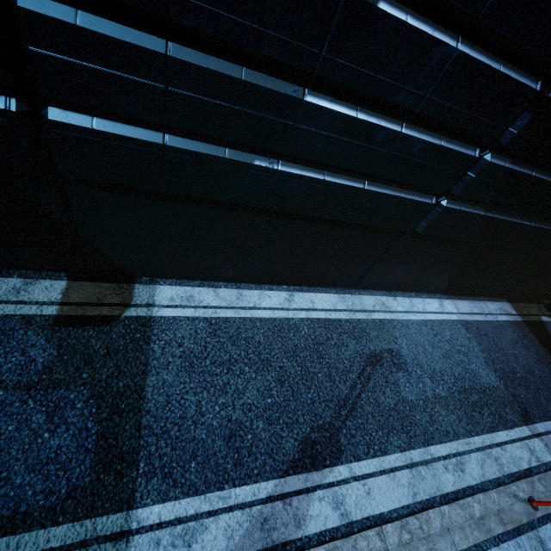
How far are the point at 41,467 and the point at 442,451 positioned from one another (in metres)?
6.54

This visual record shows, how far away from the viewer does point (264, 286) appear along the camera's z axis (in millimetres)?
6477

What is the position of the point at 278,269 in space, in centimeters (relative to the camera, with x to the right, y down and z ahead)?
(7, -14, 610)

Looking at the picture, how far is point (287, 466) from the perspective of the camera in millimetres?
4348

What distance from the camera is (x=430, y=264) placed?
23.1ft

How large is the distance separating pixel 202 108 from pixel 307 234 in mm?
2905

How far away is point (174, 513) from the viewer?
360 cm

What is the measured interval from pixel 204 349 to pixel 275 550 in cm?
300

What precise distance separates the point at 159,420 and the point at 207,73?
462cm

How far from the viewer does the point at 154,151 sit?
342 centimetres

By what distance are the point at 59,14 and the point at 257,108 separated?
189cm

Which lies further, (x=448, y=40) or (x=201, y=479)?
(x=201, y=479)

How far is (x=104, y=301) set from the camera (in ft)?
16.5

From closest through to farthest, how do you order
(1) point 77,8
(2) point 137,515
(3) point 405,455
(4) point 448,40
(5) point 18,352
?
1. (1) point 77,8
2. (4) point 448,40
3. (2) point 137,515
4. (5) point 18,352
5. (3) point 405,455

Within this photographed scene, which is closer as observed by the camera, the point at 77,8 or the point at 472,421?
the point at 77,8

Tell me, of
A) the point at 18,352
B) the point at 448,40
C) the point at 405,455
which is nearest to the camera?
the point at 448,40

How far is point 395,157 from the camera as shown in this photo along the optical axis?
4094 millimetres

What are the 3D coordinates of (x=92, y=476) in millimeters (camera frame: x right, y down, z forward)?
(-2364, 2598, 3561)

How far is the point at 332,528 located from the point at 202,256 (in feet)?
15.9

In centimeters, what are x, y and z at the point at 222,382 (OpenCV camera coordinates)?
(-92, 187, 481)

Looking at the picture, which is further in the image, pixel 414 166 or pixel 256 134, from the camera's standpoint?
pixel 414 166

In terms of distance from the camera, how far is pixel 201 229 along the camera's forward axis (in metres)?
4.82

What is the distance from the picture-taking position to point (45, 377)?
4039 millimetres
